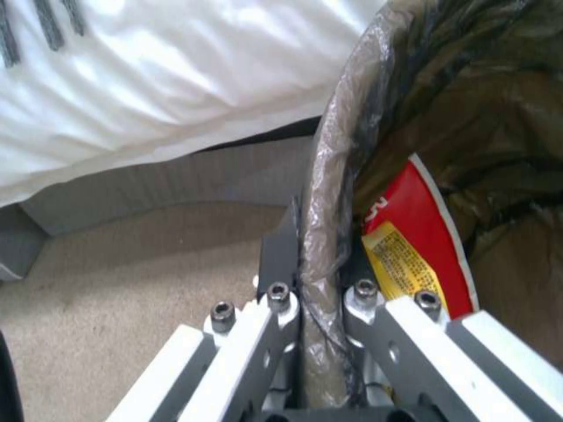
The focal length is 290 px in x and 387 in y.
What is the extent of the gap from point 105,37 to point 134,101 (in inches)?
2.39

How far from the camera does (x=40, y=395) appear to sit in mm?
518

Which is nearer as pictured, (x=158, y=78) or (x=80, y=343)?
(x=158, y=78)

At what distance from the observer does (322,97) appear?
16.52 inches

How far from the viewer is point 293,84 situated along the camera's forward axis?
0.40 meters

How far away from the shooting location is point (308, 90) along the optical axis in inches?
16.04

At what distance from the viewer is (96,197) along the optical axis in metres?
0.69

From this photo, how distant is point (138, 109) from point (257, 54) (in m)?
0.17

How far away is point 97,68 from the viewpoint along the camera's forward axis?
1.161 feet

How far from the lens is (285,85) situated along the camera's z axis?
0.40 m

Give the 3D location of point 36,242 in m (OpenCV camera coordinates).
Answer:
(-0.597, 0.058, 0.697)

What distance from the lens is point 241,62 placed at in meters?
0.37

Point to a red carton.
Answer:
[423, 228]

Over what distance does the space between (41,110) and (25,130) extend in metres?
0.03

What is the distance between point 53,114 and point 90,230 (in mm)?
428

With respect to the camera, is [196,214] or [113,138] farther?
[196,214]

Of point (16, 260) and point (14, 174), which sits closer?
point (14, 174)

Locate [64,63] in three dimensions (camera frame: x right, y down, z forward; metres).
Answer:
(-0.262, -0.136, 0.347)
